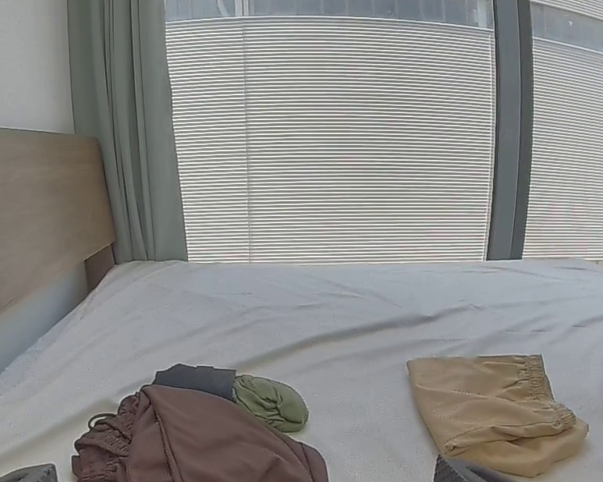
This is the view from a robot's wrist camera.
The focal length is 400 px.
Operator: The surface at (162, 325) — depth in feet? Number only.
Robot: 2.9
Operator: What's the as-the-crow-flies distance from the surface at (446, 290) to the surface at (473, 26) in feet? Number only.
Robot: 3.8
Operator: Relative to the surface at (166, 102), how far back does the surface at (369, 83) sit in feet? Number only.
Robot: 0.8
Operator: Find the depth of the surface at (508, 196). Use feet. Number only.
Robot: 5.4
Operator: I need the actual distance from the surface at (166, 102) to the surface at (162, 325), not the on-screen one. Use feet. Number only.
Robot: 2.7
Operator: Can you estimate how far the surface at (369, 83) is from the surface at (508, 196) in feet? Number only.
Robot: 2.4
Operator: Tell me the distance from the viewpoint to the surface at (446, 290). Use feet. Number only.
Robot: 4.0
